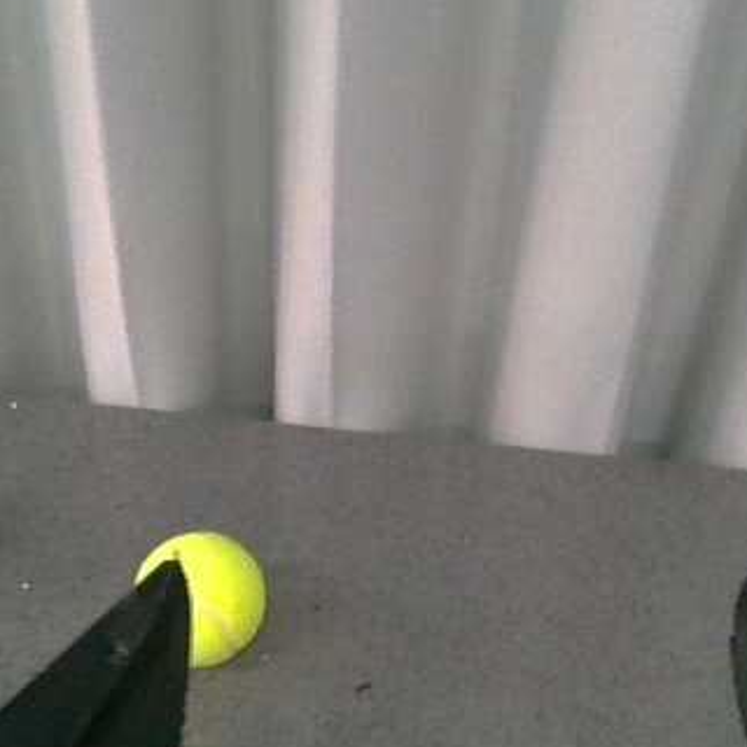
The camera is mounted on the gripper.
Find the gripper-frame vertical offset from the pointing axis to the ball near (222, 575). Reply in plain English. Move the gripper 246 mm down.
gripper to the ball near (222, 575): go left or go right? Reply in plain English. The ball near (222, 575) lies to the gripper's left.
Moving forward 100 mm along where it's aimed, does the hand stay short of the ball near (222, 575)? yes
